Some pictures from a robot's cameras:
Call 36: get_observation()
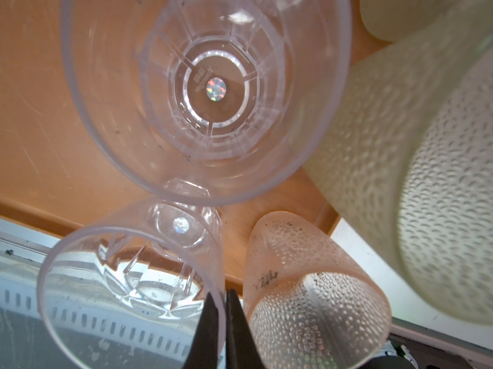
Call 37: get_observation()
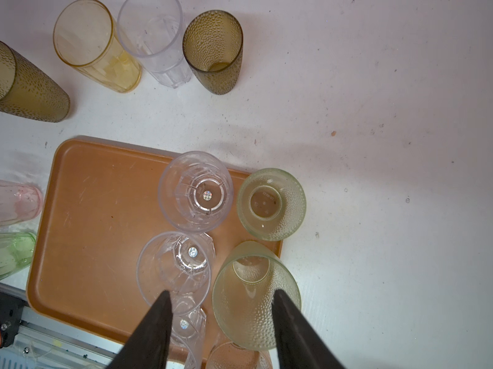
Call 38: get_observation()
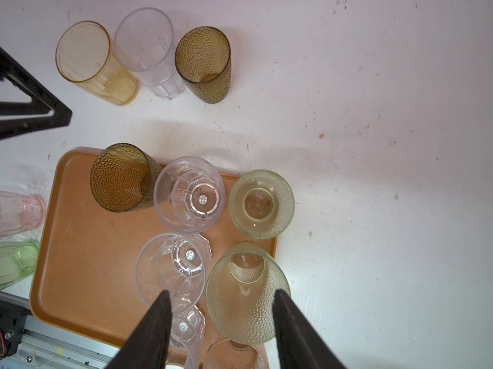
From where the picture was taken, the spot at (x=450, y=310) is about 302 millimeters away.
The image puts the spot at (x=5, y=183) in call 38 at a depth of 328 millimeters.
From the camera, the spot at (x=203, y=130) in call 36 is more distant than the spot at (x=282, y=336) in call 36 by 33 millimeters.
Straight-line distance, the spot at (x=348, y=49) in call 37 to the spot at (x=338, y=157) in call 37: 149 millimeters.
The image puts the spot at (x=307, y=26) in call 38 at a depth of 342 millimeters.
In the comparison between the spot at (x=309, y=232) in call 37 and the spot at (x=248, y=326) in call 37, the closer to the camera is the spot at (x=248, y=326) in call 37.
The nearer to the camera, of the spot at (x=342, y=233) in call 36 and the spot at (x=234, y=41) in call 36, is the spot at (x=234, y=41) in call 36.
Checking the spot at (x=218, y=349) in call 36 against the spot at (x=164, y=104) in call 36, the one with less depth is the spot at (x=218, y=349) in call 36.
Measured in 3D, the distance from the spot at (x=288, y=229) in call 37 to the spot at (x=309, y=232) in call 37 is 88 millimeters.
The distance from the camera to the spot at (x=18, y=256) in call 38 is 283 millimeters.
